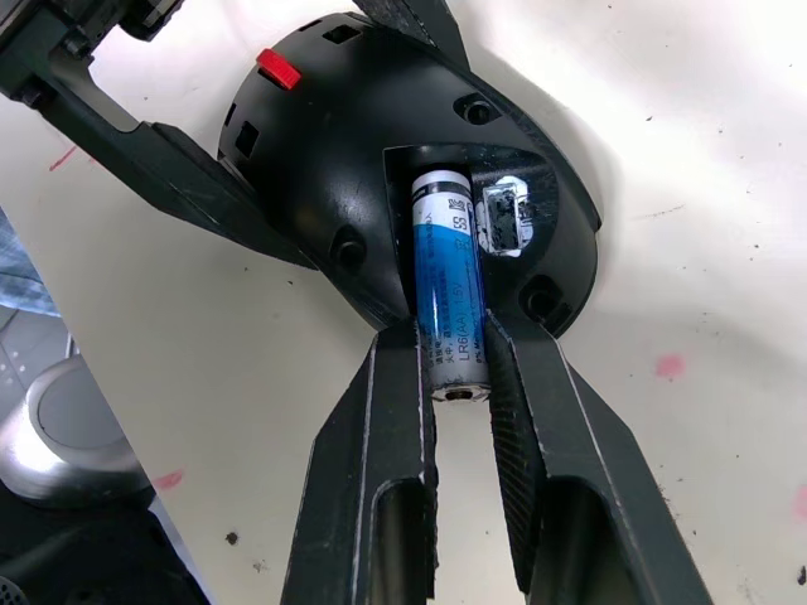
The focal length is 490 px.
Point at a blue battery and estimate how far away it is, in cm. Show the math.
Pixel: (453, 296)
Edge pixels: (415, 287), (481, 283)
Size in pixels = √((481 - 415)² + (287 - 283)²) = 66 px
Physical size ≈ 1.3 cm
Distance = focal length × physical size / size in pixels = 490 × 1.3 / 66 = 9.7 cm
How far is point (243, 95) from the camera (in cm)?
13.4
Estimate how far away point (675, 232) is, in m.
0.12
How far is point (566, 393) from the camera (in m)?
0.07
